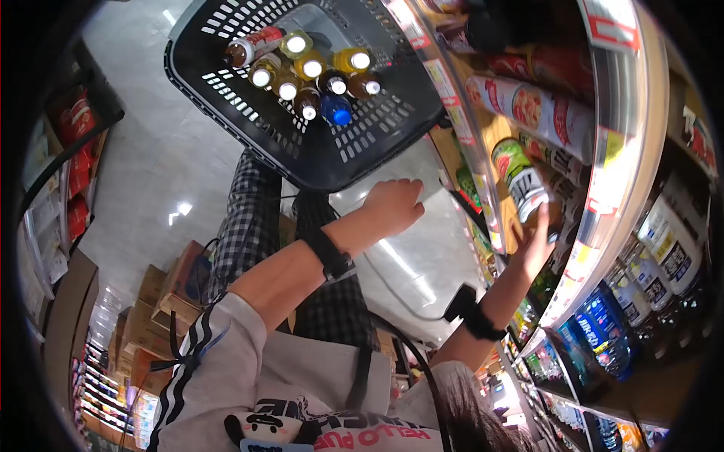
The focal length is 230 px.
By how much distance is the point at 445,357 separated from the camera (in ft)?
1.058

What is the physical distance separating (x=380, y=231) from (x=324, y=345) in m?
0.219

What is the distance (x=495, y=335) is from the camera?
305mm

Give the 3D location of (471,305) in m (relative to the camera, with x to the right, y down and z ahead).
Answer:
(0.164, 0.113, 0.344)

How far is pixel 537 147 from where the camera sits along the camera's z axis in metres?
0.353

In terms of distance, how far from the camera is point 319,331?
0.418 meters

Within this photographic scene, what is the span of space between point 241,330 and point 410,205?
24.9 centimetres

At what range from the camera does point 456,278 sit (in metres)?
1.661

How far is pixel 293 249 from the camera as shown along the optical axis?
0.237m

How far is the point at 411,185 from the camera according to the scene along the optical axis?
0.319 metres

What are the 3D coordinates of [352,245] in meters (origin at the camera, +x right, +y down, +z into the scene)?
(-0.021, 0.010, 0.253)

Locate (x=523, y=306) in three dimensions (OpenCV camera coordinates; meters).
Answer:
(0.630, 0.291, 0.781)

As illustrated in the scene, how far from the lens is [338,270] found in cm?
25.7

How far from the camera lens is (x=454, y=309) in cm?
34.9
